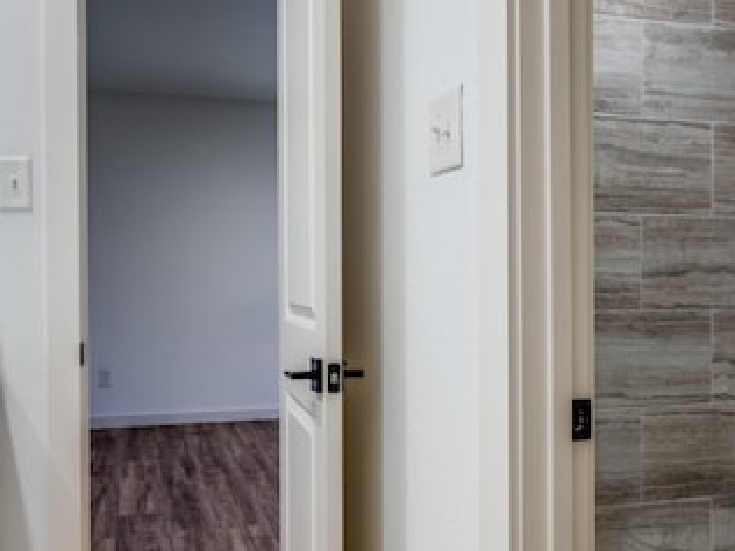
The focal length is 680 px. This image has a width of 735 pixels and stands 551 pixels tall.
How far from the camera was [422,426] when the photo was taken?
1.21 meters

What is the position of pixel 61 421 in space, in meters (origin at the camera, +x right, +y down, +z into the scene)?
(-0.75, 0.36, 1.61)

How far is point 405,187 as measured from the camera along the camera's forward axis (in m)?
1.27

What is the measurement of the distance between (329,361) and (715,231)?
1530 millimetres

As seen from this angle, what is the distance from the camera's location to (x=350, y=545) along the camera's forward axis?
1626mm

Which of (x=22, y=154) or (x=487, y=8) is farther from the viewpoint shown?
(x=22, y=154)

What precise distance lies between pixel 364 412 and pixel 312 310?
0.28 metres

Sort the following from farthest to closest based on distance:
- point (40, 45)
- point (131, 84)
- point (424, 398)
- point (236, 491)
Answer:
point (131, 84), point (236, 491), point (40, 45), point (424, 398)

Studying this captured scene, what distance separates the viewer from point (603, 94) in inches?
82.5

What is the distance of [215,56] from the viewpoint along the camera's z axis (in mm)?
4001

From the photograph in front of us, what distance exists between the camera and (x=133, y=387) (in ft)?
15.7

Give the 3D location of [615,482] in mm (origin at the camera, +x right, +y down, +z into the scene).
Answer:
(738, 623, 2140)

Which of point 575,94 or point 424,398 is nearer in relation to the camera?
point 575,94

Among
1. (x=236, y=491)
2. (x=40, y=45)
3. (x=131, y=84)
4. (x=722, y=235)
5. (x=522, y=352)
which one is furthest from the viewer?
(x=131, y=84)

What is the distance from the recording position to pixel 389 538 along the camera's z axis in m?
1.38

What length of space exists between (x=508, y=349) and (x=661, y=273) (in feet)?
4.88

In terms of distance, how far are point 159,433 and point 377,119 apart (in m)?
3.82

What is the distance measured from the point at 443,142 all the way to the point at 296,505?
0.96 m

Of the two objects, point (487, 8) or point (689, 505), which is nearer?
point (487, 8)

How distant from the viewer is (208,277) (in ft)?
16.3

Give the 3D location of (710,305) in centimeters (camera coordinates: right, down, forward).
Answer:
(107, 9, 224)

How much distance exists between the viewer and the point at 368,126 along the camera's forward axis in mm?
1477

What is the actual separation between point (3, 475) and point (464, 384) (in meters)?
1.20
